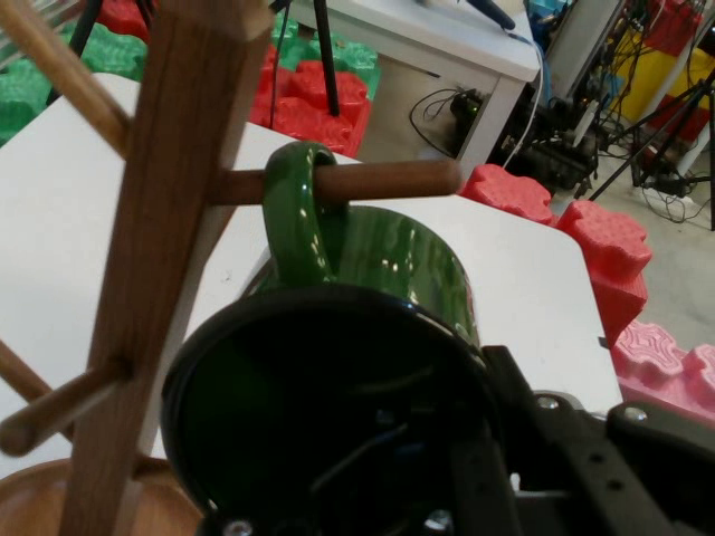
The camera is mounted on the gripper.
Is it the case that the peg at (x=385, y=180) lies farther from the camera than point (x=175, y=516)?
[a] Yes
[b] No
b
